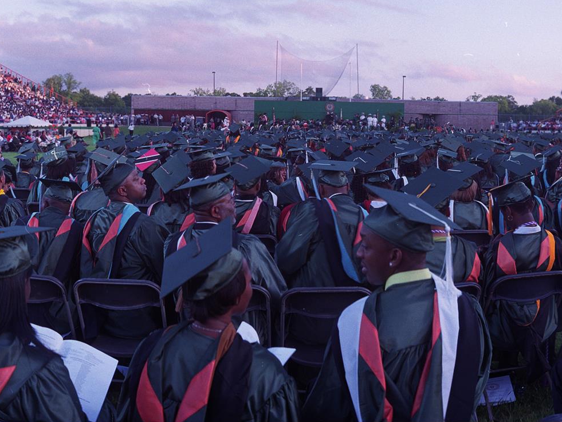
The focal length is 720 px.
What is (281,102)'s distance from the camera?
49.7m

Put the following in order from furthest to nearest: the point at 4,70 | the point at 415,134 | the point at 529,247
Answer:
1. the point at 4,70
2. the point at 415,134
3. the point at 529,247

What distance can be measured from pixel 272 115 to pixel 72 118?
1334 cm

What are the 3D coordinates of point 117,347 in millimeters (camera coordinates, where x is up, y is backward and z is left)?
(-754, -4107, 899)

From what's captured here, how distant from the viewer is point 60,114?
5376 centimetres

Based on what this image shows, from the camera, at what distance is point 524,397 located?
13.8 feet

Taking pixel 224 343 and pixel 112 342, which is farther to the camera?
pixel 112 342

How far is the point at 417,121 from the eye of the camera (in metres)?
41.7

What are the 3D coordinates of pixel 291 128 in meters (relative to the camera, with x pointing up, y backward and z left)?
(3.48, -30.55, -0.45)

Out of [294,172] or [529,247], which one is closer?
[529,247]

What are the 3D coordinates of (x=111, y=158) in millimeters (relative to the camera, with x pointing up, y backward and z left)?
(554, -7848, 1781)

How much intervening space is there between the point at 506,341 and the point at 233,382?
264 cm

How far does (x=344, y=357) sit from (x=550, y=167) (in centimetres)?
900

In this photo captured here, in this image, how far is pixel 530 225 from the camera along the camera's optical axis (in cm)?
426

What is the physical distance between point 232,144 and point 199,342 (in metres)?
12.4

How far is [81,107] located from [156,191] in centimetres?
6453

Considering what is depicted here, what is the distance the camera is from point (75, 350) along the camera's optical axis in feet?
9.13

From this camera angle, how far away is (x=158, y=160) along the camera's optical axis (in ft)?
30.0

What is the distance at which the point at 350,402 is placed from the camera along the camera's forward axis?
7.26 feet

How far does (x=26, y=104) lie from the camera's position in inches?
2134

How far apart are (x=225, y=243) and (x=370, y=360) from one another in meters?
0.55

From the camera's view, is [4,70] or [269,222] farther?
[4,70]

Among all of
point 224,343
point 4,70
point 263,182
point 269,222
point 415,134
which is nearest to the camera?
point 224,343
